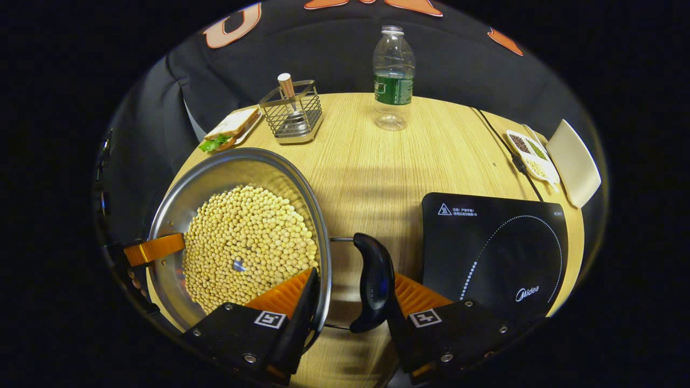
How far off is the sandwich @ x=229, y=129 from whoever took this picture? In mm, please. 274 millimeters
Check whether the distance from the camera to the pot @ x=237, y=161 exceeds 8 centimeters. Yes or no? yes
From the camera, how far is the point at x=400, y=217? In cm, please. 18.4 centimeters
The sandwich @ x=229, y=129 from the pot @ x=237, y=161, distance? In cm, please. 21.0 centimeters
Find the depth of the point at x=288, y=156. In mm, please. 260 millimeters
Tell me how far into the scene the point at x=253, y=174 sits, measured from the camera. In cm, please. 17.1 centimeters
